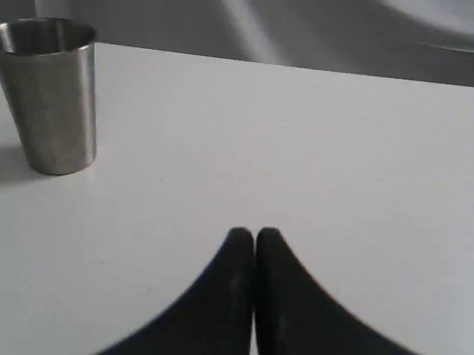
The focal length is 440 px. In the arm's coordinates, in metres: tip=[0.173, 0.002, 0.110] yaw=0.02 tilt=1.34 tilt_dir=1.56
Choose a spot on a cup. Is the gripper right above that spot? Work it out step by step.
Cup: pixel (45, 93)
Going straight down, the gripper lands: below the picture
Offset right in the picture ≈ -0.153 m
Offset up in the picture ≈ 0.230 m
Picture right, in the arm's axes = (cos(yaw), sin(yaw)) = (cos(0.02), sin(0.02)) = (1.000, 0.020)
Picture up, in the arm's axes = (-sin(yaw), cos(yaw)) = (-0.020, 1.000)
Move = offset right × picture right + offset up × picture up = -0.153 × (1.000, 0.020) + 0.230 × (-0.020, 1.000) = (-0.158, 0.227) m
New position = tip + move = (0.173, 0.002) + (-0.158, 0.227) = (0.015, 0.229) m
Length of the move = √((-0.158)² + 0.227²) = 0.277 m
Lined up (within 0.02 m)? 0.277 ≥ 0.02, so no
